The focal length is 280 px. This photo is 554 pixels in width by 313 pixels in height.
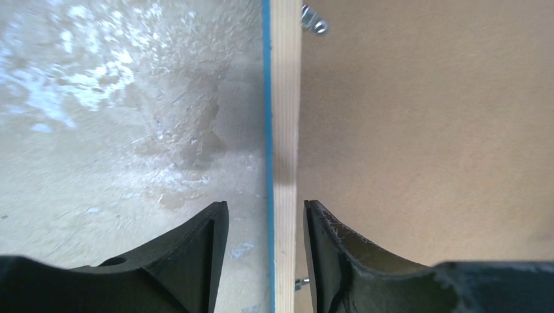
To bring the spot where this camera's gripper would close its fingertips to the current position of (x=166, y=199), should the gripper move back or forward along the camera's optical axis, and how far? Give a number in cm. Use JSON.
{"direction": "forward", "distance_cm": 2.3}

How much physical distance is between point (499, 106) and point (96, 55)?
24.9 cm

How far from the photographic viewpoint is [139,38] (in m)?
0.13

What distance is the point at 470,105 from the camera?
18.9 cm

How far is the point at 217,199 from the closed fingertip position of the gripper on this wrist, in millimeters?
45

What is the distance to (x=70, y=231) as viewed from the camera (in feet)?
0.55

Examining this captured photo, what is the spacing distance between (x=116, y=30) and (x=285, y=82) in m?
0.08

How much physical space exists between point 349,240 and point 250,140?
0.09 meters

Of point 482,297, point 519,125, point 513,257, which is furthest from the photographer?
point 513,257

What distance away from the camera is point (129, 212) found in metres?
0.17

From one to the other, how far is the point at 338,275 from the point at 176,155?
118 mm

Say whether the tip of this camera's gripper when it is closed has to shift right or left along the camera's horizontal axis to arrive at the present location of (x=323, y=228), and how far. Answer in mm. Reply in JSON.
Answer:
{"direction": "right", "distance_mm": 23}

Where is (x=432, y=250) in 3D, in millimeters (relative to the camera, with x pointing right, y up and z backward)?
(134, -81, -247)

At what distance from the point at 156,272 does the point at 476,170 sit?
23.8 cm

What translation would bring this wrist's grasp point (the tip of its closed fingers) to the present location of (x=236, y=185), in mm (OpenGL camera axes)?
(-20, 8, -30)

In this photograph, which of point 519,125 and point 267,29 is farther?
point 519,125

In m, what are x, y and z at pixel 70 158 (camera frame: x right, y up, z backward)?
(-0.112, 0.001, -0.148)

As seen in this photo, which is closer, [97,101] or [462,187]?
[97,101]

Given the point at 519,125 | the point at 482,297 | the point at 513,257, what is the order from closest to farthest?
the point at 482,297 → the point at 519,125 → the point at 513,257

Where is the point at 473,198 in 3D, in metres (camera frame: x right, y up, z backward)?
(0.159, -0.033, -0.230)

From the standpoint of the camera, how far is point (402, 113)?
18.0 cm

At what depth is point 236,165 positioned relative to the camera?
0.17 meters

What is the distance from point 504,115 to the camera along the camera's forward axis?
19.9cm

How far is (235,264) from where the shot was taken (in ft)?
0.68

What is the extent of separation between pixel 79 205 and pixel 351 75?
0.17 metres

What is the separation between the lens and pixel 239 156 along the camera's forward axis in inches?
6.65

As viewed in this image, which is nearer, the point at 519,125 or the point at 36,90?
the point at 36,90
